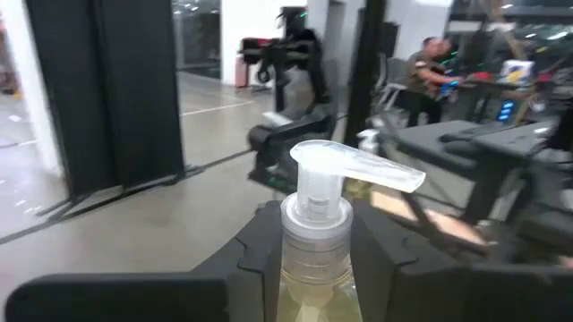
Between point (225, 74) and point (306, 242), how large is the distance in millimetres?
6477

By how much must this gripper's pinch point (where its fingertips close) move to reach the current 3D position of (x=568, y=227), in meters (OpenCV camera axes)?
(0.435, 0.083, 0.339)

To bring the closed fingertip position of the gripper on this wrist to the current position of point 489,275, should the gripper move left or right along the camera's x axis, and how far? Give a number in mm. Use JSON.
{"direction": "right", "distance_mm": 17}

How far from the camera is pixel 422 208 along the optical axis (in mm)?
574

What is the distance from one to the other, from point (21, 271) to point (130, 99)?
44.04 inches

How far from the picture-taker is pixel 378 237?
7.4 centimetres

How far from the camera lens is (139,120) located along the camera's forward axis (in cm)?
202.0

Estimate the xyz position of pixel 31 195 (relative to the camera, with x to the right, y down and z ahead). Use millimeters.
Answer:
(-1694, 220, 1928)

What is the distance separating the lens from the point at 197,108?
441.3 centimetres

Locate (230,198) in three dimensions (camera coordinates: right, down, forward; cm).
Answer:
(-39.9, 26.5, 217.6)

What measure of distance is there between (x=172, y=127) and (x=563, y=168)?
2212 mm

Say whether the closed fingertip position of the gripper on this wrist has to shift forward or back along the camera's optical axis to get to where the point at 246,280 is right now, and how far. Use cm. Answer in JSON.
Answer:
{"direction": "back", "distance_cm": 6.2}

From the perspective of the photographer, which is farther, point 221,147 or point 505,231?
point 221,147

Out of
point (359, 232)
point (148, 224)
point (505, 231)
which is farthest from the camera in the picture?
point (148, 224)

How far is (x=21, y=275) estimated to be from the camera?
135.0cm

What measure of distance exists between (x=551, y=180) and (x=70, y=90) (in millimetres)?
2183

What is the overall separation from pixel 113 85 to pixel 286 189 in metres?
1.61

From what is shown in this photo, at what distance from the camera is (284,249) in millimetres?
92

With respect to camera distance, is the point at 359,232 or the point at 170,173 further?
the point at 170,173

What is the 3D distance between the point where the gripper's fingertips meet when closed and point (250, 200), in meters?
2.10

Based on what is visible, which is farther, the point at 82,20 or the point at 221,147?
the point at 221,147

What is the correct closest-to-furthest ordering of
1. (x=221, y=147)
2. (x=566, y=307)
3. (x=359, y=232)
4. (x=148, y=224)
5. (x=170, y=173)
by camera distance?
1. (x=566, y=307)
2. (x=359, y=232)
3. (x=148, y=224)
4. (x=170, y=173)
5. (x=221, y=147)

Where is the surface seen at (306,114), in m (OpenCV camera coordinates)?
(0.075, -0.157, 0.951)

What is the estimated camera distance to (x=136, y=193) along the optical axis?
209.2 centimetres

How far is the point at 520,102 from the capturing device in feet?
9.63

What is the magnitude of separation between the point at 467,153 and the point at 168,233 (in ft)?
5.17

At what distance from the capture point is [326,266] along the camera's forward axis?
0.09 metres
